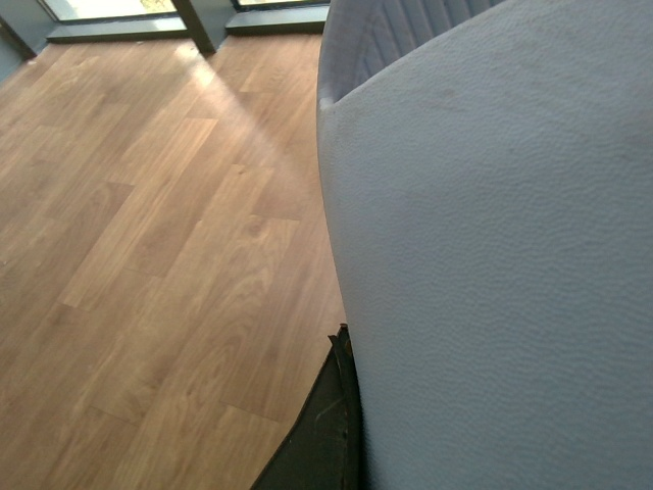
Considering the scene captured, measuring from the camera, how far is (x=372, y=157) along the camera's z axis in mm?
71

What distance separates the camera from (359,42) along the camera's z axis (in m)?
0.09

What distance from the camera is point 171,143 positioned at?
108.4 cm

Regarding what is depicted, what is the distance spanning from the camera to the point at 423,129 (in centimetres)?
6.5

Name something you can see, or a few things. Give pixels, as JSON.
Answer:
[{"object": "pale sandal", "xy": [490, 256]}]

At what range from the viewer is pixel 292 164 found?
0.91 metres

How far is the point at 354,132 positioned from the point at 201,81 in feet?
4.33

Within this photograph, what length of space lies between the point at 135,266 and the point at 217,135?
0.40 meters

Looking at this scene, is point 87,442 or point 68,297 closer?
point 87,442

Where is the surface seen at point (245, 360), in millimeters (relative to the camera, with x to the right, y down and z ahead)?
(-130, 178, 657)

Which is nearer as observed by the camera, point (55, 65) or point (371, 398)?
point (371, 398)

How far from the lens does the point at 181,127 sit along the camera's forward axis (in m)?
1.12

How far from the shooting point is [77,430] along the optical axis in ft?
2.22

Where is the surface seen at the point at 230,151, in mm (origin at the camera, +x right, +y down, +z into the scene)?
(-234, -241, 994)

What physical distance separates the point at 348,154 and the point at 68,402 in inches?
32.88

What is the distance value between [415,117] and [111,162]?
3.992ft

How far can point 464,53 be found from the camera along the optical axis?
0.06m

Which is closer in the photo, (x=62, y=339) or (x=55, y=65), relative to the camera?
(x=62, y=339)
